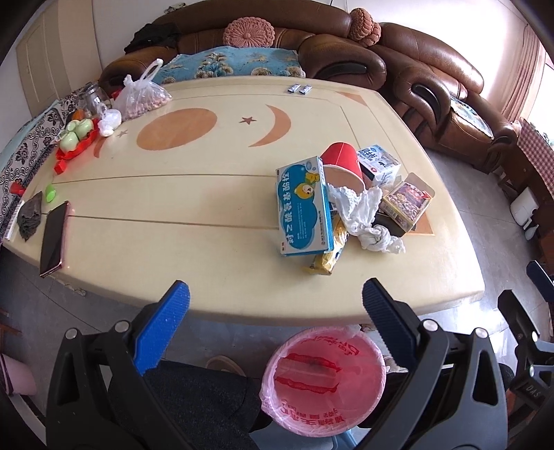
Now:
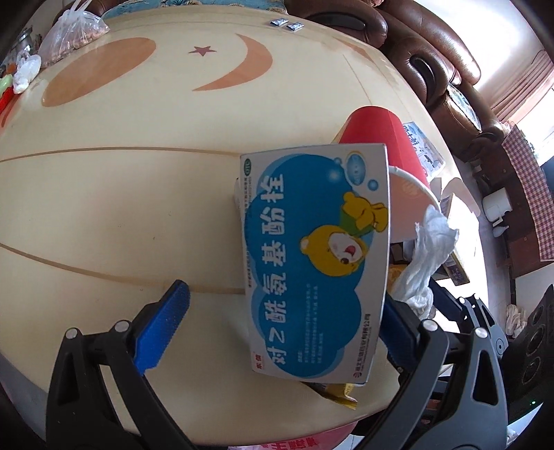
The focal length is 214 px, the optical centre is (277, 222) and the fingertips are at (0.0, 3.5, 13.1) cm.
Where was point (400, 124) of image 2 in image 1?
[347, 149]
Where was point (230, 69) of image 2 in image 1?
[267, 132]
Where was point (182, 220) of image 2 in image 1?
[252, 202]
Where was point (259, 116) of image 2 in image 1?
[285, 157]
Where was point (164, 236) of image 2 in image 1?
[244, 208]
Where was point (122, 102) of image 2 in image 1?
[208, 152]
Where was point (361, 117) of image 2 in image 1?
[327, 150]
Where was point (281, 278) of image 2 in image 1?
[289, 204]
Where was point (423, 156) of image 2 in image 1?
[377, 162]
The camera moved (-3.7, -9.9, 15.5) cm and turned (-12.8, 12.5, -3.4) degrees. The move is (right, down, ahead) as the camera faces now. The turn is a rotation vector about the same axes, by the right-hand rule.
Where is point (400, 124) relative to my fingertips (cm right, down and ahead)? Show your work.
In image 1: (347, 149)
Lens distortion: too large to triangulate
Depth ≈ 12.5 cm
Right of the camera ≈ 9.0 cm
Down from the camera ≈ -7.1 cm
Offset = (right, down, depth) - fingertips = (9.0, -7.1, 12.5) - (0.0, 3.5, 13.1) = (9.0, -10.6, -0.6) cm
Between the fingers? no
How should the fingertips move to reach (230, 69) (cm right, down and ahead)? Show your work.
In image 1: (267, 132)
Lens distortion: too large to triangulate
Depth ≈ 19.9 cm
Right of the camera ≈ -5.5 cm
Down from the camera ≈ -18.0 cm
Offset = (right, down, depth) - fingertips = (-5.5, -18.0, 19.9) - (0.0, 3.5, 13.1) = (-5.5, -21.5, 6.8) cm
Between the fingers? no
